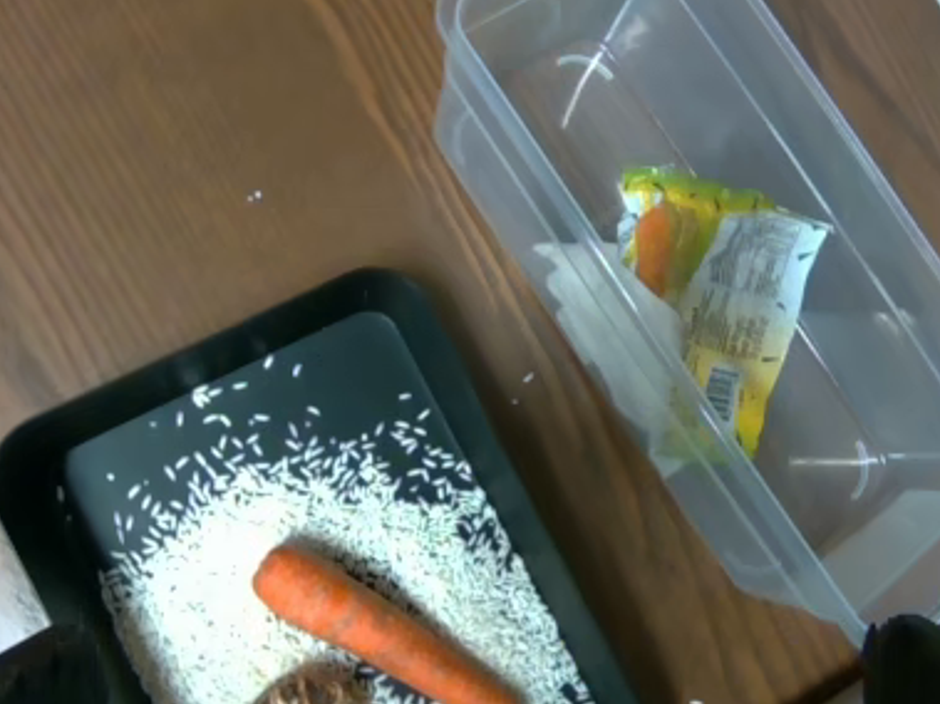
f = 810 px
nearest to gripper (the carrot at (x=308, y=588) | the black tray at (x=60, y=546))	carrot
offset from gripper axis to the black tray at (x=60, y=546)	17.8 cm to the left, 13.8 cm down
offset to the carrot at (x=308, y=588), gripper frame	7.3 cm to the left, 15.2 cm down, 18.9 cm forward
